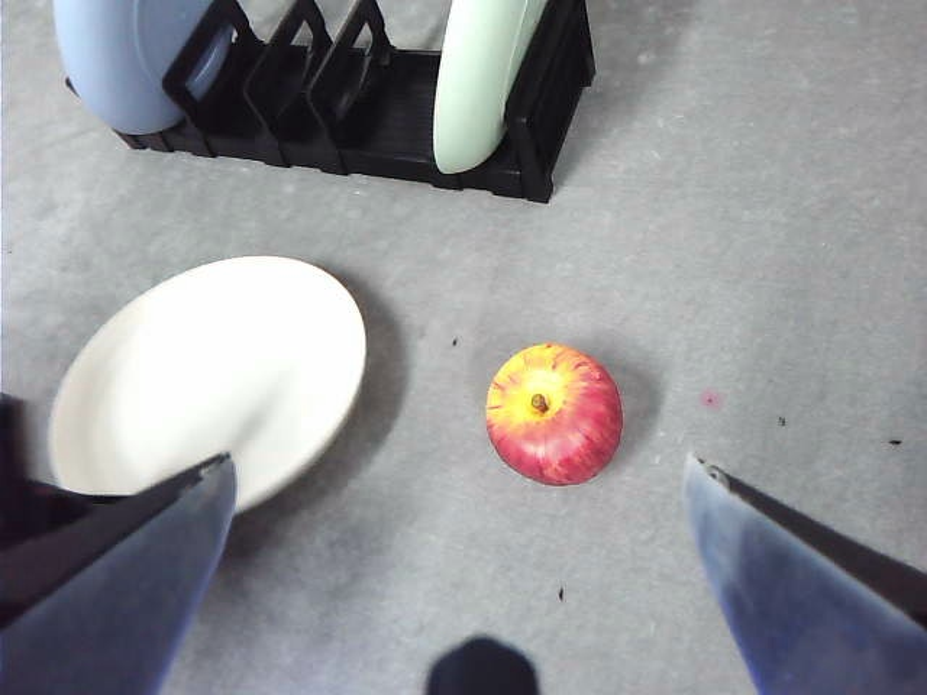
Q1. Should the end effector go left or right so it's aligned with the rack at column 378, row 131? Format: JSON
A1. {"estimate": "left"}

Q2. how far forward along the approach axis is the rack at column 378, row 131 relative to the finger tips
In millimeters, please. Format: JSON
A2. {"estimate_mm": 423}

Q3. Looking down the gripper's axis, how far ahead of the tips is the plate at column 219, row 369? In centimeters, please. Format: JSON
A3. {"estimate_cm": 31.0}

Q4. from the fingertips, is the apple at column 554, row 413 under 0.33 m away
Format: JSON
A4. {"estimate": true}

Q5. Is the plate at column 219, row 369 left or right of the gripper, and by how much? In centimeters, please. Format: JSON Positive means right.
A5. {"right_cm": -18.0}

